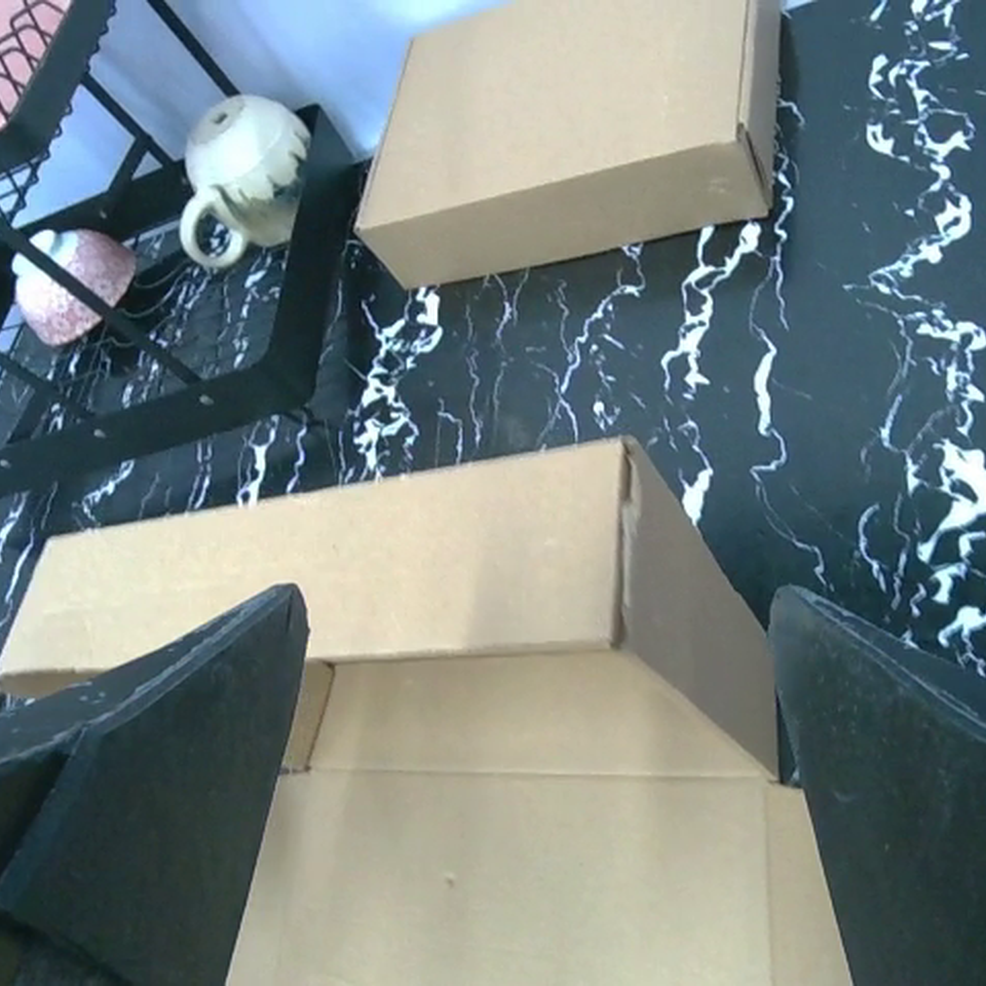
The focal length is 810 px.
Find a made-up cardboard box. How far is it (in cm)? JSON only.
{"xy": [561, 128], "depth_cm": 47.7}
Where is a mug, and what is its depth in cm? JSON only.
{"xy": [245, 153], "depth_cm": 58.8}
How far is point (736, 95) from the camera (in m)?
0.42
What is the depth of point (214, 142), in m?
0.59
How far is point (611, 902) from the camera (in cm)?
34.8
